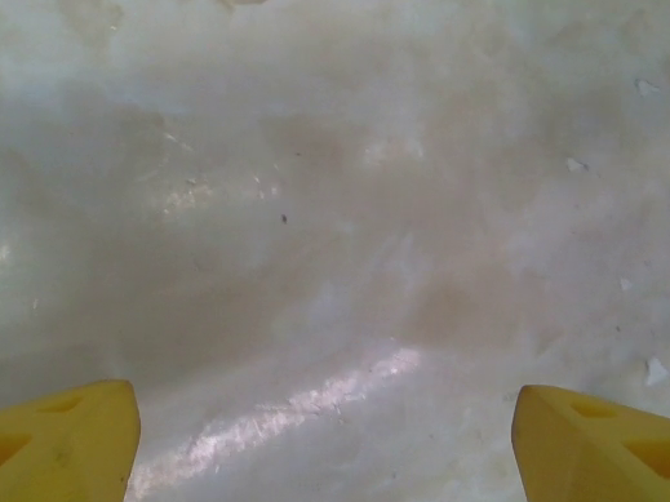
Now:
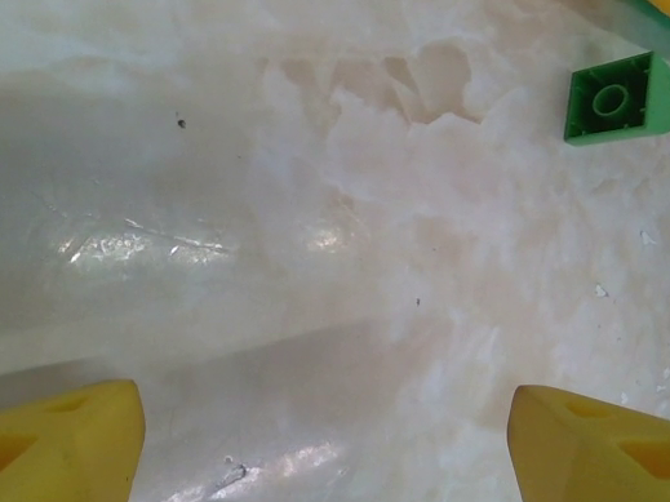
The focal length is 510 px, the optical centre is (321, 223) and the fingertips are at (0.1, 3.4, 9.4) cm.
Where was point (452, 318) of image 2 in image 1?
[340, 229]
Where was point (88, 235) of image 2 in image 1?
out of view
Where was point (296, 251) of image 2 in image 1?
[90, 187]
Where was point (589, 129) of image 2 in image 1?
out of view
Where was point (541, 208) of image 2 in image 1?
[464, 77]
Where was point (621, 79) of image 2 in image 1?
out of view
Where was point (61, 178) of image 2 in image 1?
out of view
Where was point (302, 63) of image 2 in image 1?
out of view
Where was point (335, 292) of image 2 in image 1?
[155, 225]
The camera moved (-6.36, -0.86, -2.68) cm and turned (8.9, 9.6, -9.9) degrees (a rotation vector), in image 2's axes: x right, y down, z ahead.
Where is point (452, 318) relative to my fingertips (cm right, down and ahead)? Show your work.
Match in image 1: (340, 229)
Lens distortion: small
Without the rotation = (340, 229) rotated by (-8.9, -9.6, 9.9) degrees = (246, 305)
Disparity in x = 246 − 452 = -206 px
Pixels from centre = 246 − 321 = -75 px
Depth = (focal length × move right − pixels from centre × move ahead) / disparity = (510 × (-6.36) − (-75) × (-2.68)) / (-206) = (-3243.6 − 201) / (-206) = -3444.6 / (-206) = 16.7 cm
Right of the camera = (x − centre x) × depth / focal length = (452 − 321) × 16.7 / 510 = 4.3 cm
Down from the camera = (y − centre y) × depth / focal length = (318 − 223) × 16.7 / 510 = 3.1 cm
Offset = (right, down, depth) − fingertips = (4.3, 3.1, 16.7) − (0.1, 3.4, 9.4) = (4.2, -0.3, 7.3) cm
Between the fingers? no
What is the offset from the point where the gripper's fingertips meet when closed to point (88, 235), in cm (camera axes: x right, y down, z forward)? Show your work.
Match in image 1: out of view, so can't triangulate
Depth by eye ≈ 10.4 cm
Right of the camera = (x − centre x) × depth / focal length = (88 − 321) × 10.4 / 510 = -4.8 cm
Down from the camera = (y − centre y) × depth / focal length = (235 − 223) × 10.4 / 510 = 0.2 cm
Offset = (right, down, depth) − fingertips = (-4.8, 0.2, 10.4) − (0.1, 3.4, 9.4) = (-4.9, -3.2, 1.0) cm
Between the fingers? no
